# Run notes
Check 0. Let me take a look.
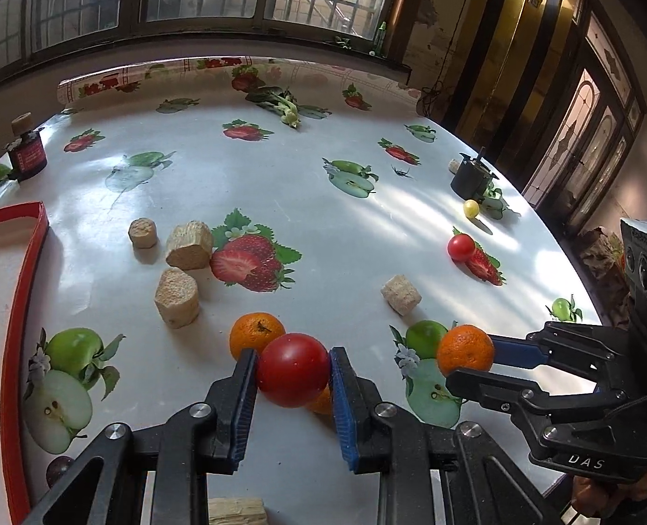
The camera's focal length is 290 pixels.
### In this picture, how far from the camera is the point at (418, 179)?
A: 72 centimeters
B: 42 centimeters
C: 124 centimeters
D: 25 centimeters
B

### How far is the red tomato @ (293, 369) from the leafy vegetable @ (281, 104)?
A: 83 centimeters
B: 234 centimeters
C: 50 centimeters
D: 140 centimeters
C

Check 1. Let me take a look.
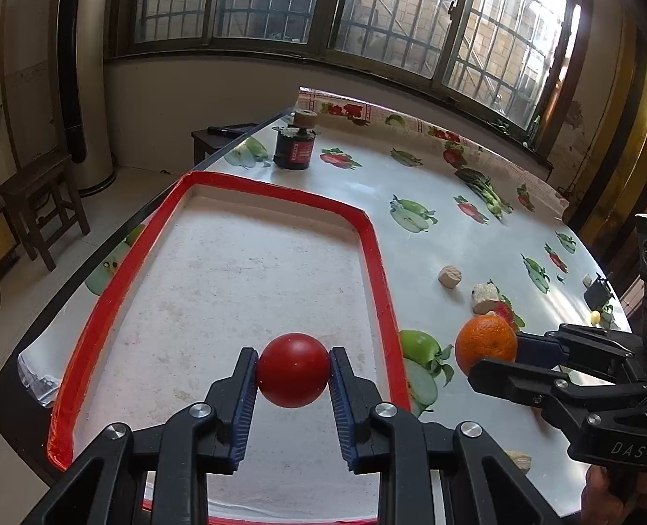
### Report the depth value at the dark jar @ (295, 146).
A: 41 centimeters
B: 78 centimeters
A

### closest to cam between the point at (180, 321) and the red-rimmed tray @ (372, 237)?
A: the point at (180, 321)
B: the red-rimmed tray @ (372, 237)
A

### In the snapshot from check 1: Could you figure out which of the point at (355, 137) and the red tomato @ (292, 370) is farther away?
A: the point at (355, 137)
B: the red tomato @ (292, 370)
A

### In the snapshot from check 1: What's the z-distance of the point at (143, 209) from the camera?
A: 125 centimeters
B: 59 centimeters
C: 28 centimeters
C

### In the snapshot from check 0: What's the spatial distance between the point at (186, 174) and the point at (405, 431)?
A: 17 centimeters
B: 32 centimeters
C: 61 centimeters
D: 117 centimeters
B

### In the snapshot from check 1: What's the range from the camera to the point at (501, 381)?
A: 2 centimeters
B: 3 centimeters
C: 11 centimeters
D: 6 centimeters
C

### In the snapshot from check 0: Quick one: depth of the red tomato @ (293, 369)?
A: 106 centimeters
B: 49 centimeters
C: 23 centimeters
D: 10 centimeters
D

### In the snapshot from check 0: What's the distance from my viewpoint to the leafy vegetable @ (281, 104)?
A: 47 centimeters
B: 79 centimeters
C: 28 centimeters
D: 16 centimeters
A

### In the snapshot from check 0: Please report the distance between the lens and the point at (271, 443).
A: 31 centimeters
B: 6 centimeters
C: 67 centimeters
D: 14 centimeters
D

